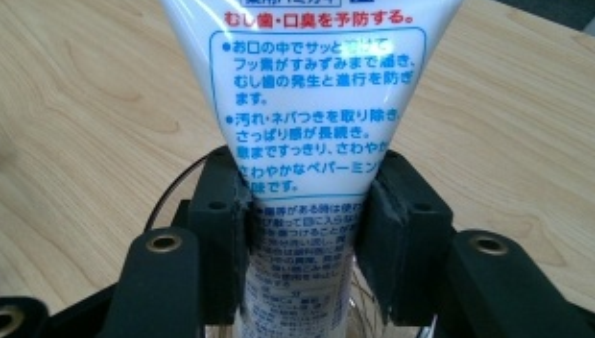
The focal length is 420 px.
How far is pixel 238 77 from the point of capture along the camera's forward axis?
76mm

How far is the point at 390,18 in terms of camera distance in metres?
0.074

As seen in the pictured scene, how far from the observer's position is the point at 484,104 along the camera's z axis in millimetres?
266

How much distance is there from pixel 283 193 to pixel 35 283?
0.187m

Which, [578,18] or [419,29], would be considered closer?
[419,29]

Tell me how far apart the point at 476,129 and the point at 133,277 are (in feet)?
0.778

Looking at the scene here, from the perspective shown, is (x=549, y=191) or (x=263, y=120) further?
(x=549, y=191)

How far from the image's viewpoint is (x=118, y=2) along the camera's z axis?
0.334 m

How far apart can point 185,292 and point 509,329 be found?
1.72 inches

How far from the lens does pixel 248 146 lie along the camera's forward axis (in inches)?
3.17

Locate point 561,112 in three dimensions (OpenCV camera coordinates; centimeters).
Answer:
(15.8, -3.4, 26.1)

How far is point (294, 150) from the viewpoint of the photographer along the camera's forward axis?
0.081m

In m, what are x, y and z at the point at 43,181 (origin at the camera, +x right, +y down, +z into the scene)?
(-0.153, 0.008, 0.240)

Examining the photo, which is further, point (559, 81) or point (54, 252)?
point (559, 81)

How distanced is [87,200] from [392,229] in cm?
20.6

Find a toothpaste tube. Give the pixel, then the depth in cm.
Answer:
[309,77], 7.6 cm

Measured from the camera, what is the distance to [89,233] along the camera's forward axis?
22.0cm

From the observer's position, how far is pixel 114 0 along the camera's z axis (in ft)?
1.102
